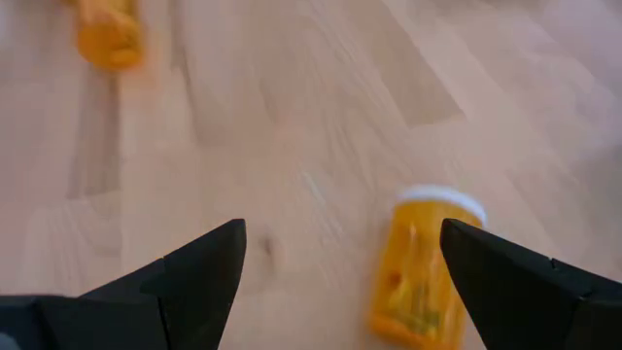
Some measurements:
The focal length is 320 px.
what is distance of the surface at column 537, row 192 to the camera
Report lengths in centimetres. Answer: 20.0 centimetres
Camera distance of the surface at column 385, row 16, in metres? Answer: 0.289 metres
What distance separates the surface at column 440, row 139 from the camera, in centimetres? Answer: 21.7 centimetres
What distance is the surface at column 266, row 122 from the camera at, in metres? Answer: 0.211 metres
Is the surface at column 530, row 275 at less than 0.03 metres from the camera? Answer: no
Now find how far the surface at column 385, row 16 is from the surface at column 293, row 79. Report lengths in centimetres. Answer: 12.3 centimetres
